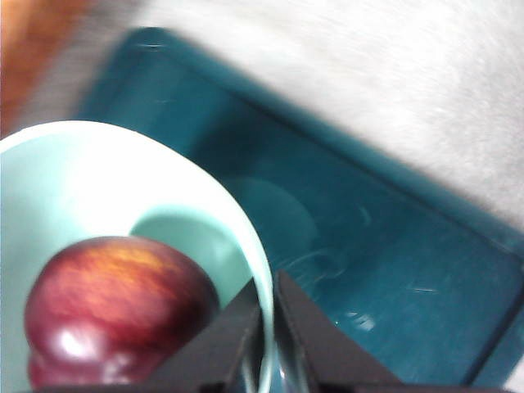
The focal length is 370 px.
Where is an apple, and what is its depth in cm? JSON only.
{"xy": [115, 303], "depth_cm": 10.4}
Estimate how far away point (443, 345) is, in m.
0.180
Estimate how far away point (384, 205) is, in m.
0.189
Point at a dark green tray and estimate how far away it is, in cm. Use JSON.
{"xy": [412, 269], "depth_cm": 18.5}
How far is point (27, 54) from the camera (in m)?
0.198
